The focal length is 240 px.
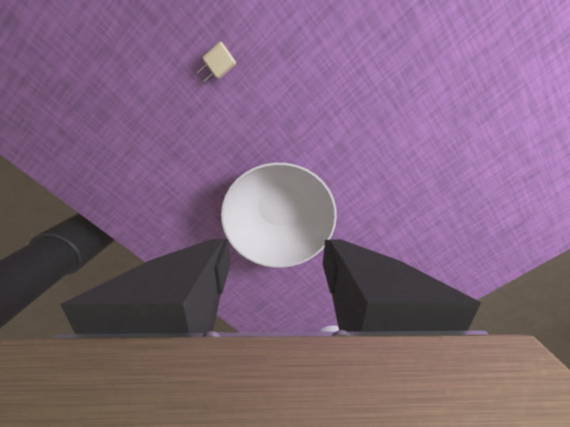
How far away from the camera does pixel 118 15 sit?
0.324 metres

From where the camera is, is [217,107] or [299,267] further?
[299,267]

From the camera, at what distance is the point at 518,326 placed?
1.618 m

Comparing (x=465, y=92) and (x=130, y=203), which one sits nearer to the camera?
(x=465, y=92)

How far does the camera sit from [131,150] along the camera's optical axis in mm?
394

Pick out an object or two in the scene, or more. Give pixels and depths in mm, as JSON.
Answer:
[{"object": "bowl", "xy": [279, 214], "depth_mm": 440}, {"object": "plug", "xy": [218, 61], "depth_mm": 329}]

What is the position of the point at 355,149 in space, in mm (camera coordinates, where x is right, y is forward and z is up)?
(116, 401, 106)

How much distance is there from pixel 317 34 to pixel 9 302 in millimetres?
556

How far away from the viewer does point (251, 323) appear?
0.550 m

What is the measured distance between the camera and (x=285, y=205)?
433 millimetres

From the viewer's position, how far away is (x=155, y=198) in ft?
1.401

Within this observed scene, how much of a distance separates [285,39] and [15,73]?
385 millimetres

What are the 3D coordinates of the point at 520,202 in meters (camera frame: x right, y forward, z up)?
(0.429, 0.446, 0.021)

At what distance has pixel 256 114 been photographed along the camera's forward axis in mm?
376

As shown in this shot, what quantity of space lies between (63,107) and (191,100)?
0.631ft

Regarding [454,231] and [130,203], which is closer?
[130,203]

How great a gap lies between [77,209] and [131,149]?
0.522ft

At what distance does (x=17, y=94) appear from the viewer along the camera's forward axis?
358mm
